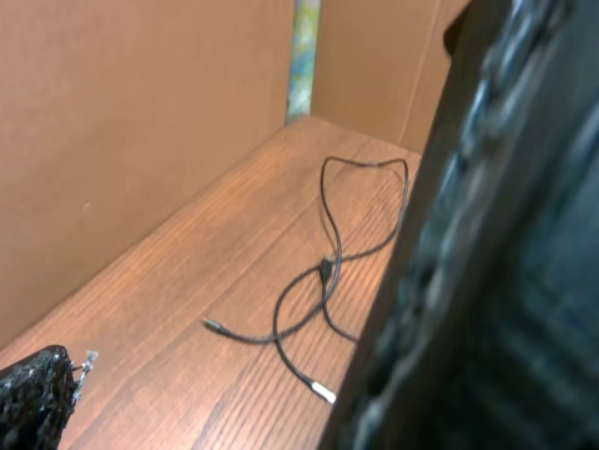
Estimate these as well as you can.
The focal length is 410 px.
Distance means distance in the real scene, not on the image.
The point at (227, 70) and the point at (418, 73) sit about 34 cm from each other.
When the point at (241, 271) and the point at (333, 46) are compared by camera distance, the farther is the point at (333, 46).
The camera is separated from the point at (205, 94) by 61 cm.
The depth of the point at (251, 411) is 45 cm.
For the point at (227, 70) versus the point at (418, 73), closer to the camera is the point at (227, 70).
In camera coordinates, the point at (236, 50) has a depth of 63 cm.
